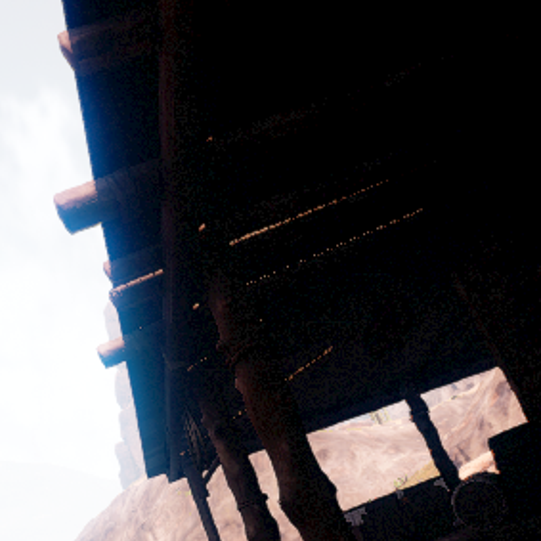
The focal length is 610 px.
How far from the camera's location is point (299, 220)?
478 centimetres

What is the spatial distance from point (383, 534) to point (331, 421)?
258 centimetres

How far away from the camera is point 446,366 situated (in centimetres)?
1203

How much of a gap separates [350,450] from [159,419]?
39.2 metres

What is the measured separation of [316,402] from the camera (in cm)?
1068

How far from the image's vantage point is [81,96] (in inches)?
110

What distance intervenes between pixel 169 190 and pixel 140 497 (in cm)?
5965

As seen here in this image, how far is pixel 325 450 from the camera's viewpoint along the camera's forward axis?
44.3m

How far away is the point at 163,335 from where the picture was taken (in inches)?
196

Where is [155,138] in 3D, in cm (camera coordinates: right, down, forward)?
(-60, -65, 326)

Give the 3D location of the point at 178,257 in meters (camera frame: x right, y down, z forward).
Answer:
(-0.56, -0.06, 3.70)

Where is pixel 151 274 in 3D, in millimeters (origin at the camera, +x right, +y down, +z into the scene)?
(-854, 45, 4362)

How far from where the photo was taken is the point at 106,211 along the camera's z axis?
10.6 ft

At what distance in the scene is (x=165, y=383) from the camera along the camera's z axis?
238 inches

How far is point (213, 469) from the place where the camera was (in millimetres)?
9686
